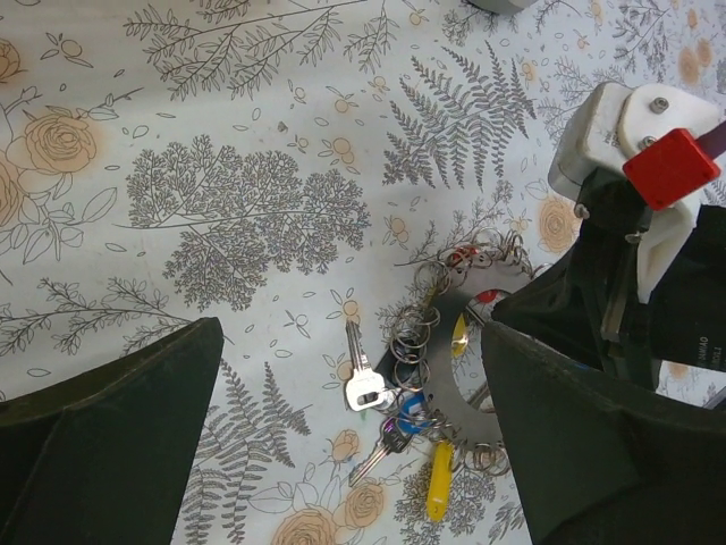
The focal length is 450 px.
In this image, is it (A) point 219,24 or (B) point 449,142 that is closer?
(A) point 219,24

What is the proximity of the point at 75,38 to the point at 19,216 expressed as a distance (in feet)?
0.279

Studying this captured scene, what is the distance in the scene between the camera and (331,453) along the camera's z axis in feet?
0.841

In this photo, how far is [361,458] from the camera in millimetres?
265

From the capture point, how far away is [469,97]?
0.313 m

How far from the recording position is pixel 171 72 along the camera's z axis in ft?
0.720

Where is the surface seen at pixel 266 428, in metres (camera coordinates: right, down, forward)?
(-0.047, 0.081, 0.238)

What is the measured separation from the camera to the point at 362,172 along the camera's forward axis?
0.270 meters

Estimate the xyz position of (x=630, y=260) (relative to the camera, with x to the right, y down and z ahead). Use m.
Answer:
(0.114, -0.007, 0.182)

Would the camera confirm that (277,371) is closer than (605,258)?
No

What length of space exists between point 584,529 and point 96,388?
9.8 cm

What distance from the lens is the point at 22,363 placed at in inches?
7.40

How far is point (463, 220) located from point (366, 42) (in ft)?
0.428

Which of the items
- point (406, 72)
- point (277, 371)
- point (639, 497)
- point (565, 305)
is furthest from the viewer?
point (406, 72)

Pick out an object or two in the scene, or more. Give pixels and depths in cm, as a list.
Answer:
- yellow tag (438, 483): 27.9 cm
- silver key (361, 377): 26.5 cm

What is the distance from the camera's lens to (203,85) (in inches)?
8.92

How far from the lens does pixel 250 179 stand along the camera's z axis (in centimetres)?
23.7

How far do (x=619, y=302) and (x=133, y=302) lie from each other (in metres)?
0.216
